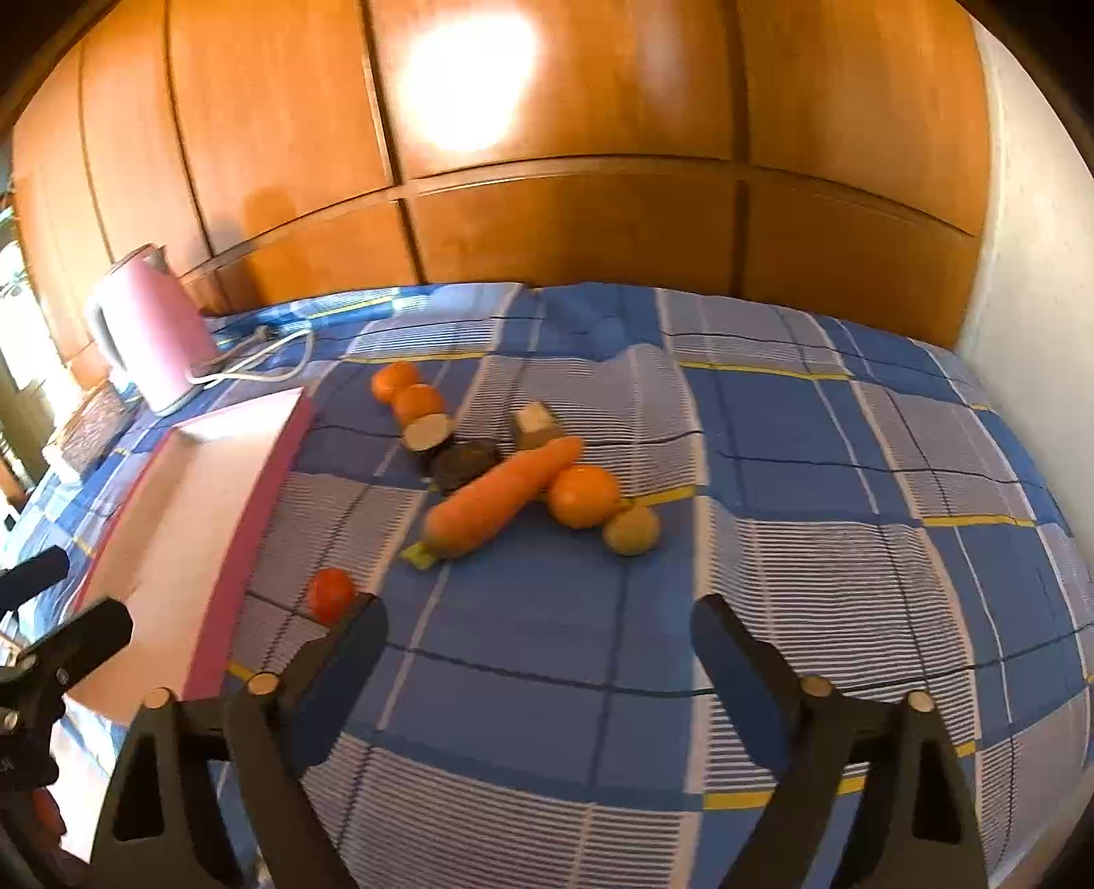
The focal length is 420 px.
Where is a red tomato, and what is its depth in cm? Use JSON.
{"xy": [330, 593], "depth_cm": 18.6}
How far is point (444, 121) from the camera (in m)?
0.339
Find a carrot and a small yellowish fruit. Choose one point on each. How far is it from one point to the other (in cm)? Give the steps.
Carrot: at (503, 496), depth ~ 21.5 cm
Small yellowish fruit: at (633, 531), depth ~ 20.3 cm
Offset in the image plane ~ 6.7 cm
Depth offset = 21.5 - 20.3 = 1.2 cm
Total distance = sqrt(offset in the image plane**2 + depth offset**2) = sqrt(6.7**2 + 1.2**2) = 6.8 cm
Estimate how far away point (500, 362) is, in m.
0.366
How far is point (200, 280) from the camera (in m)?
0.507
